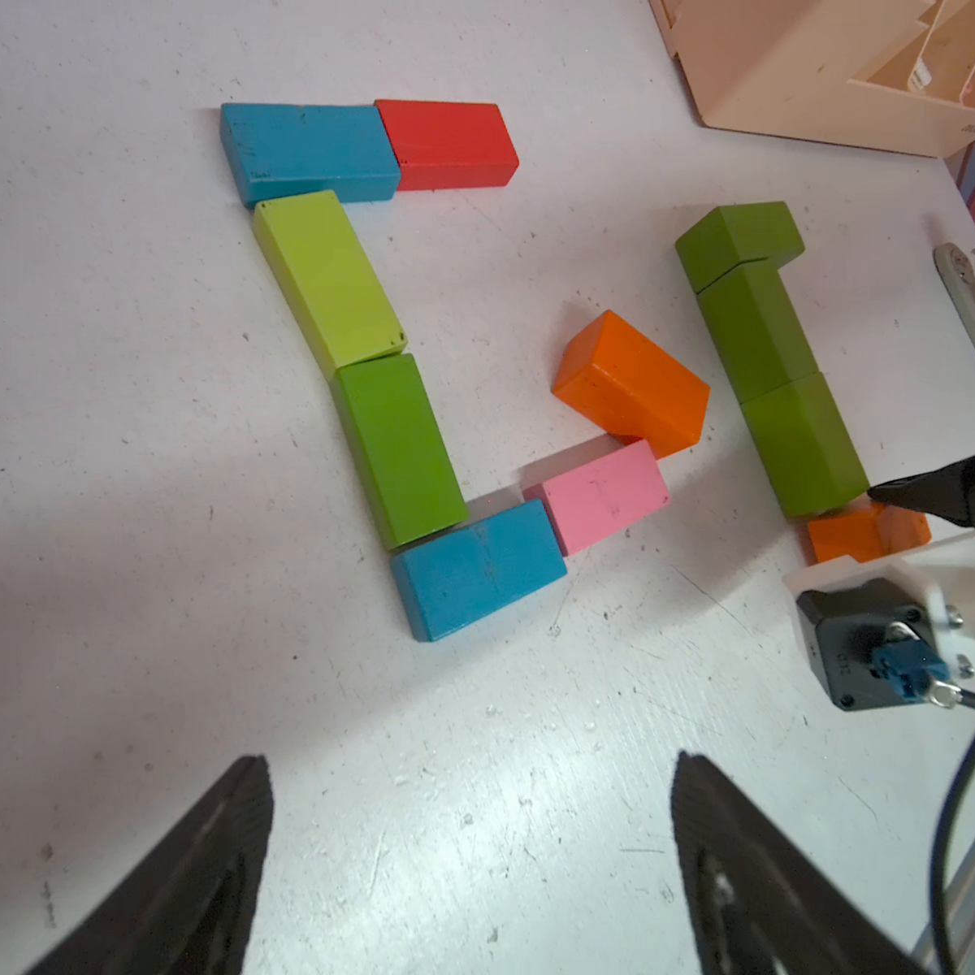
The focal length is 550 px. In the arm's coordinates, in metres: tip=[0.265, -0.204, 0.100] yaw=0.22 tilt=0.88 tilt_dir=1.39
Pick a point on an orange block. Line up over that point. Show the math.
Orange block: pixel (630, 387)
Going straight down, the gripper lands at: (346, 735)
Gap right in the image ≈ 0.099 m
Gap up in the image ≈ 0.120 m
Image right, in the arm's axes = (cos(yaw), sin(yaw)) = (cos(0.22), sin(0.22)) = (0.976, 0.218)
Image up, in the arm's axes = (-sin(yaw), cos(yaw)) = (-0.218, 0.976)
Move = gap right · image right + gap up · image up = 0.099 · (0.976, 0.218) + 0.120 · (-0.218, 0.976) = (0.070, 0.139) m
Goal = tip + move = (0.265, -0.204) + (0.070, 0.139) = (0.335, -0.065) m
Length of the move = √(0.070² + 0.139²) = 0.156 m
Lined up to begin with (within 0.02 m)? 0.156 ≥ 0.02, so no
